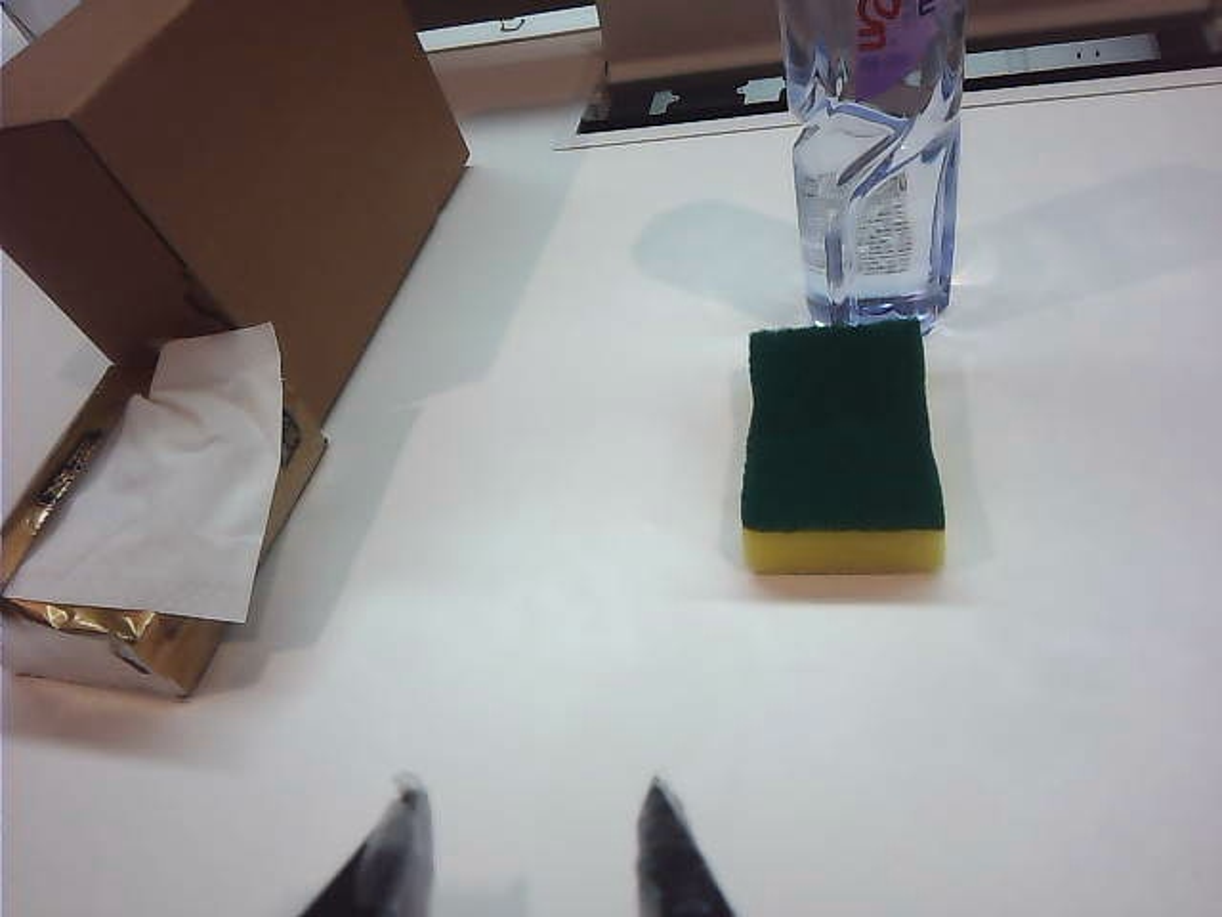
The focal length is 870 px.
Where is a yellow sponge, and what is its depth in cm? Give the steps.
Pixel: (842, 449)
Edges: (745, 447), (932, 447)
Span in pixels = 932 - 745 = 187 px
Physical span ≈ 6.7 cm
Depth = focal length · physical span / span in pixels = 870 · 6.7 / 187 = 31.2 cm
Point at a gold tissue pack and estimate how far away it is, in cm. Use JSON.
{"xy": [163, 516], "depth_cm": 34.2}
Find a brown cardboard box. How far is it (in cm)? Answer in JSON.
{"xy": [249, 172], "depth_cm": 38.6}
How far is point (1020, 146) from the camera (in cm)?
45.2
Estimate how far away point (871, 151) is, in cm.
31.7
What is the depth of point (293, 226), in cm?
41.2
